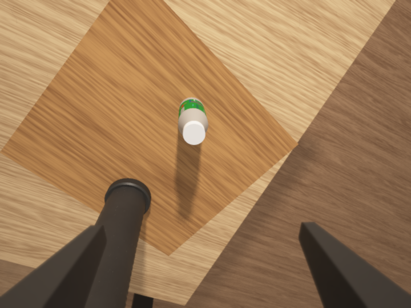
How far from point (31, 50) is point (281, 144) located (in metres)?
0.46

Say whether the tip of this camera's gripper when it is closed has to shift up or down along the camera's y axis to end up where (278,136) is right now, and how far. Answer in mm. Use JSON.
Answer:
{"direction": "up", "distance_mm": 65}

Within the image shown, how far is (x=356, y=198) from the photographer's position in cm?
169.9

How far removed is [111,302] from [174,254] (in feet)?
1.13

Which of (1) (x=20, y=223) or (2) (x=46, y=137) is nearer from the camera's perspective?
(2) (x=46, y=137)

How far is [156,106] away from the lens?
0.44 m

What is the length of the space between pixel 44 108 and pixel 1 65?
0.284ft

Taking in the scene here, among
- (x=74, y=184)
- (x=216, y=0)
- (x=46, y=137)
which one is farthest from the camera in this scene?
(x=74, y=184)

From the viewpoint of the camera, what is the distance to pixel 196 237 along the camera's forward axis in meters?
0.58

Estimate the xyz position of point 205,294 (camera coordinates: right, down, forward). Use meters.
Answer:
(0.002, 1.137, 1.998)

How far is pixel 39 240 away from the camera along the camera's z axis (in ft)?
1.79

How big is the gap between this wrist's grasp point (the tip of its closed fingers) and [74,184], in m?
0.47

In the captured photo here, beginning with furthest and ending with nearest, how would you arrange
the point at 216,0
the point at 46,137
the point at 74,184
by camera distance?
the point at 74,184
the point at 46,137
the point at 216,0

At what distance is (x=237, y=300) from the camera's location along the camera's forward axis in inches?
80.91

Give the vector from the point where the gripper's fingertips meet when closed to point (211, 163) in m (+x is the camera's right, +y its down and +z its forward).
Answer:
(0.012, -0.011, 0.398)

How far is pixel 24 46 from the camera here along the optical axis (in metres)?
0.39

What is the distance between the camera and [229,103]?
1.474ft

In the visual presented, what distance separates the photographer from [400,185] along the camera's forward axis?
5.522 ft

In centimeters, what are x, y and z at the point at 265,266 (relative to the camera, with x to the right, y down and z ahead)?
(46.0, 86.9, 191.3)

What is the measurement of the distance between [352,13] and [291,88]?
0.480 ft

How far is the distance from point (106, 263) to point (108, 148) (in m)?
0.23

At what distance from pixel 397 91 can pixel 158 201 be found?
1.54 metres

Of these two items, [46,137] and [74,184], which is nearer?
[46,137]

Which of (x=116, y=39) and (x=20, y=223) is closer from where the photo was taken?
(x=116, y=39)

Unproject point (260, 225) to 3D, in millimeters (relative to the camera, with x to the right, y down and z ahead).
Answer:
(386, 506, 1738)

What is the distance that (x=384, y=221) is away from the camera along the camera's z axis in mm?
1811
